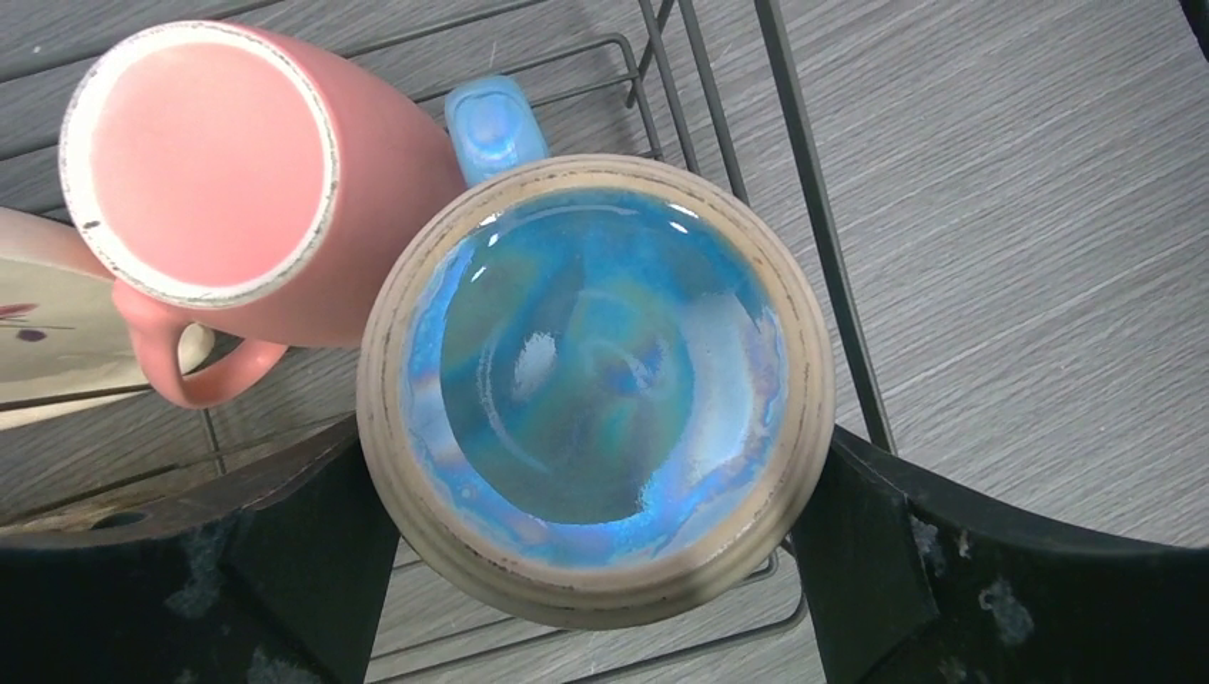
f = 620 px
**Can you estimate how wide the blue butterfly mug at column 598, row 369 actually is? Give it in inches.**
3.2 in

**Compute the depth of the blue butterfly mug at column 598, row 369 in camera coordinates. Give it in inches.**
4.3 in

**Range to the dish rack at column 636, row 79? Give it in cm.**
22.8 cm

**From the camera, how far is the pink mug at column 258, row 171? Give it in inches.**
4.9 in

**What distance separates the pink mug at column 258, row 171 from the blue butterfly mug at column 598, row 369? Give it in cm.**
8.1 cm

